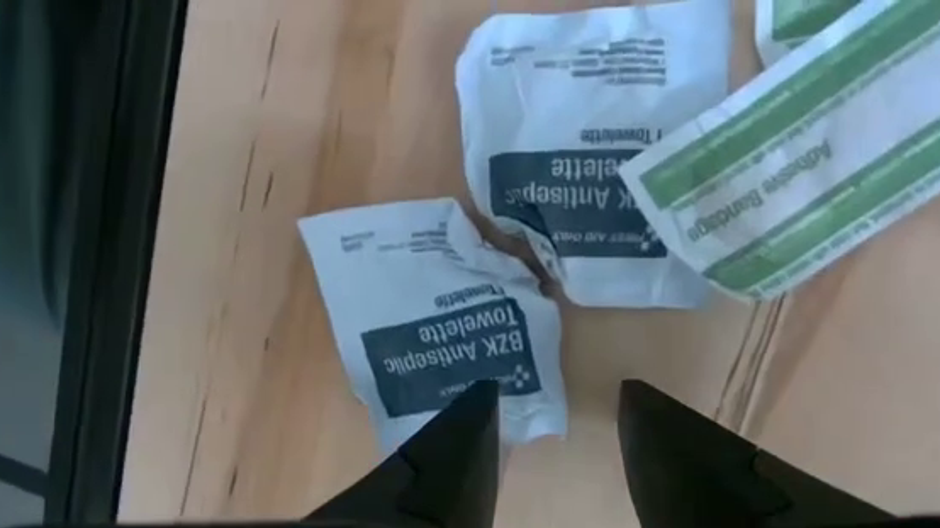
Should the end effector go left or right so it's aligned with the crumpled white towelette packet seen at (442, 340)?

left

